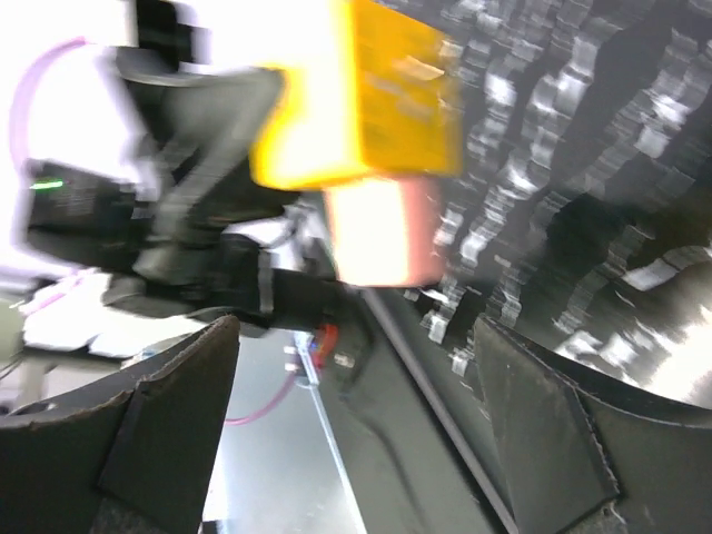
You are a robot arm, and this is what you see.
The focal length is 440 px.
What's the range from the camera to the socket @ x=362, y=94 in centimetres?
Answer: approx. 14.8 centimeters
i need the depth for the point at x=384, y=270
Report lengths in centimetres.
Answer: approx. 17.8 centimeters
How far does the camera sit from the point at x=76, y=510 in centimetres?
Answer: approx. 6.7 centimeters
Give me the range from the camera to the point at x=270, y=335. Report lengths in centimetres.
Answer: approx. 63.1 centimeters
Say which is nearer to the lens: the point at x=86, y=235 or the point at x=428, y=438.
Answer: the point at x=86, y=235
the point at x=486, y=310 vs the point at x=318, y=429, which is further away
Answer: the point at x=318, y=429
